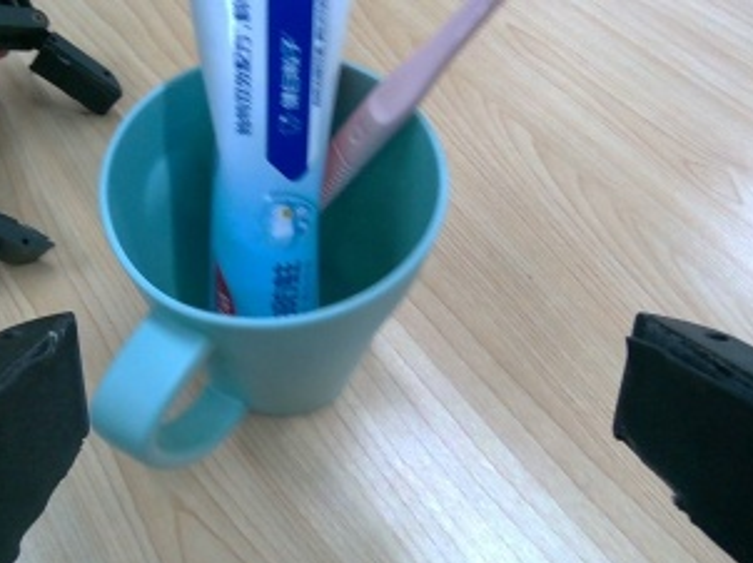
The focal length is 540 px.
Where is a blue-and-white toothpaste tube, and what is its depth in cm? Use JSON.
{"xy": [270, 138], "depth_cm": 12.6}
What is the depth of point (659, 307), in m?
0.23
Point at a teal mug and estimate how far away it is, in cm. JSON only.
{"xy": [300, 364], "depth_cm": 14.1}
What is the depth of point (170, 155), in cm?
15.9
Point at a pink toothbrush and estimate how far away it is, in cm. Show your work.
Location: (397, 100)
Endpoints: (384, 77), (415, 106)
Size in the image = sqrt((415 - 384)**2 + (106 - 77)**2) = 42 px
Physical size ~ 1.1 cm
Depth = focal length * physical size / size in the image = 540 * 1.1 / 42 = 14.1 cm
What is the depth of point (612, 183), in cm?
25.7
